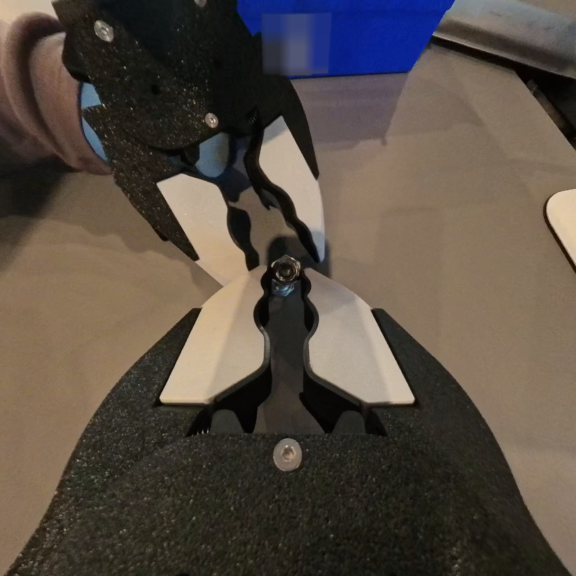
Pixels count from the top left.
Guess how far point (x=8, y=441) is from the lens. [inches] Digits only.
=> 5.5
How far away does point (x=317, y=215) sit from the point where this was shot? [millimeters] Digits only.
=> 155
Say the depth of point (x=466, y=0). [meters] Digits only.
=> 0.274
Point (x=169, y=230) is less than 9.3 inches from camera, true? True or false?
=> true
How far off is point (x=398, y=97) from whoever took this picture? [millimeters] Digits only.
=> 247
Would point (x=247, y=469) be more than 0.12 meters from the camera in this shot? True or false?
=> false
